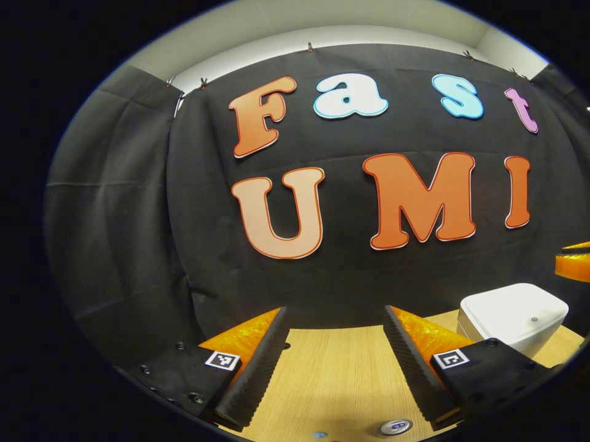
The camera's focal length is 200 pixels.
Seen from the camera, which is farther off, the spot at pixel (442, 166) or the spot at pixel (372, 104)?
the spot at pixel (372, 104)
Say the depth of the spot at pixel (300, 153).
53.2cm
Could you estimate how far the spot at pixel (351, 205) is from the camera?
49.1cm
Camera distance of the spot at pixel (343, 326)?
55.0cm
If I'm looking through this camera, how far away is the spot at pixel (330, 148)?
49.9cm
